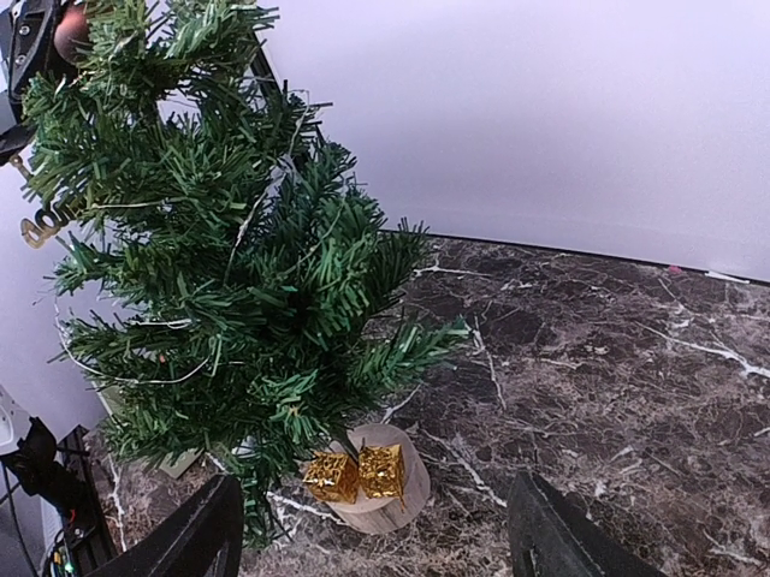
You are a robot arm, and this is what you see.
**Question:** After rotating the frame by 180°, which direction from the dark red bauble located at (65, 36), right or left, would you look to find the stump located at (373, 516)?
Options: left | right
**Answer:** left

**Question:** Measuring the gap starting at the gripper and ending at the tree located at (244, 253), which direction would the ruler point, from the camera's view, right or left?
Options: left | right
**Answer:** left

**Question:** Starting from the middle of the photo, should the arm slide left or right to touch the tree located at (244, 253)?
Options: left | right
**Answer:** left

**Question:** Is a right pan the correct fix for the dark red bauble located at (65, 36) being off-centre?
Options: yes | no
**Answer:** no

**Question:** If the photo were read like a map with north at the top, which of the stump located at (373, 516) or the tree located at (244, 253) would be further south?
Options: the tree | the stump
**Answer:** the stump

